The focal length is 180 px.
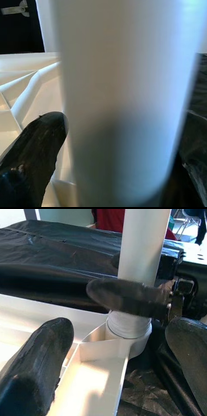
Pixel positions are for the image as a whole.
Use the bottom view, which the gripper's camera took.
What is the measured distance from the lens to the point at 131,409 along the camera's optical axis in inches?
6.33

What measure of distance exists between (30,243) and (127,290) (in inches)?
16.02

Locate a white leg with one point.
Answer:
[140, 248]

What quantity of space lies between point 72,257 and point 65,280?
0.144 meters

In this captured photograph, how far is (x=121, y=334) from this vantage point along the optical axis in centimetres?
18.6

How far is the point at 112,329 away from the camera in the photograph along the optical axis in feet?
0.627

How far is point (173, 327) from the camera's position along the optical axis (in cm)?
9.2

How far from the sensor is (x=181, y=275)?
0.431 feet

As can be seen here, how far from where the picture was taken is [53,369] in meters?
0.073

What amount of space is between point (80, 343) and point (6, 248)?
14.07 inches

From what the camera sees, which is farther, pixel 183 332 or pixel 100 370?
pixel 100 370

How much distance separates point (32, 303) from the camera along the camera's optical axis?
229 millimetres

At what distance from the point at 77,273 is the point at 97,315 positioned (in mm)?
83

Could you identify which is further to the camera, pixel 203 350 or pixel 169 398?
pixel 169 398

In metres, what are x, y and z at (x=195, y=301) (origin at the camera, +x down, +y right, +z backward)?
(-0.008, 0.069, -0.130)

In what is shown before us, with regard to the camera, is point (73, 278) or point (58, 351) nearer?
point (58, 351)

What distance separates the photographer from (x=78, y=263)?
1.197 feet

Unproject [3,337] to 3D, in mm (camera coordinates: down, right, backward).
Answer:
(30, -119, -207)
